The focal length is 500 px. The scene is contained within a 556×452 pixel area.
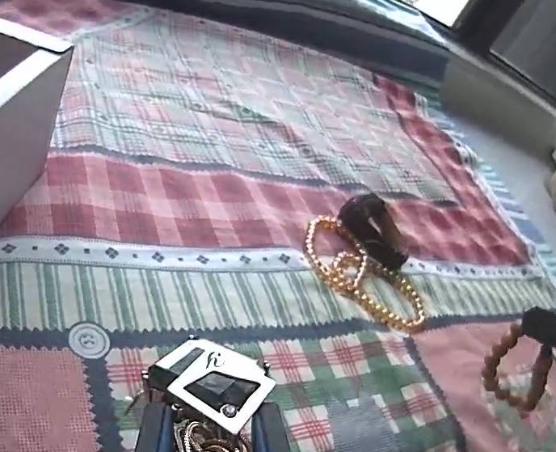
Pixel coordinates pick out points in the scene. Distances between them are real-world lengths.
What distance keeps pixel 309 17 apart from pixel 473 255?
0.439 meters

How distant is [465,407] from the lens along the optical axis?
35.7 cm

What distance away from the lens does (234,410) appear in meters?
0.112

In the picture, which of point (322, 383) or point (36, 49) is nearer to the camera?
point (36, 49)

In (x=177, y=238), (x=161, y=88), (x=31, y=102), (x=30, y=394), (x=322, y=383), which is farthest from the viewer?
(x=161, y=88)

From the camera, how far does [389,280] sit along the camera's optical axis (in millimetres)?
433

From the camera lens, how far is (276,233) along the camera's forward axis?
0.393m

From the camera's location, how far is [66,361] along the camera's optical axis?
0.238 metres

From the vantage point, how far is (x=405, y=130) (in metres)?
0.734

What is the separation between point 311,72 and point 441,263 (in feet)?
1.165

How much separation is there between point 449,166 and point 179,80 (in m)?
0.418

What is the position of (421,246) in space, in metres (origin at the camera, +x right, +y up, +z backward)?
(0.147, -0.018, -0.498)

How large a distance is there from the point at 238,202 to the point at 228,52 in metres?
0.308

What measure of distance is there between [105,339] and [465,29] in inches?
43.02

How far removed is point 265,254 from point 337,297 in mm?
63

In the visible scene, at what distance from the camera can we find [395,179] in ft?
1.890

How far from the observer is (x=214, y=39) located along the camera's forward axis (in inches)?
24.93

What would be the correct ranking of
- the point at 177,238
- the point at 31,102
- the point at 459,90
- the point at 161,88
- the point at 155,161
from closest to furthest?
1. the point at 31,102
2. the point at 177,238
3. the point at 155,161
4. the point at 161,88
5. the point at 459,90

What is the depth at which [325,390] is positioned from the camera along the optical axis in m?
0.309

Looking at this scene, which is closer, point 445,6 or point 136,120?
point 136,120

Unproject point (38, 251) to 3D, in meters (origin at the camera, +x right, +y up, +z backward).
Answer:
(-0.142, -0.013, -0.274)

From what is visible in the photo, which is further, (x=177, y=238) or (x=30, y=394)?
(x=177, y=238)

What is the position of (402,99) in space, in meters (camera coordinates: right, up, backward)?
(0.214, 0.219, -0.821)
